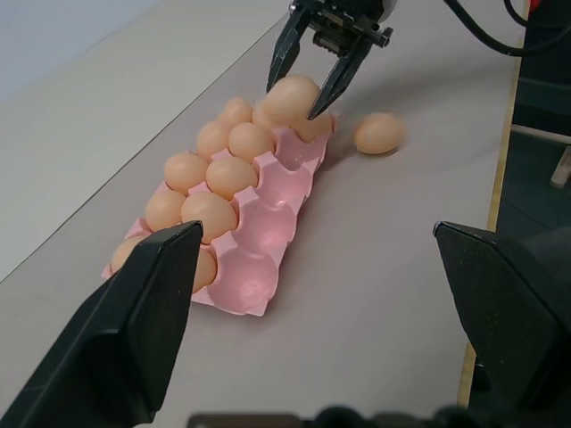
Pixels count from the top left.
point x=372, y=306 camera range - 235mm
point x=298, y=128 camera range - 326mm
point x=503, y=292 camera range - 72mm
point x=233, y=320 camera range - 250mm
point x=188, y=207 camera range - 266mm
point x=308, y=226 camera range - 292mm
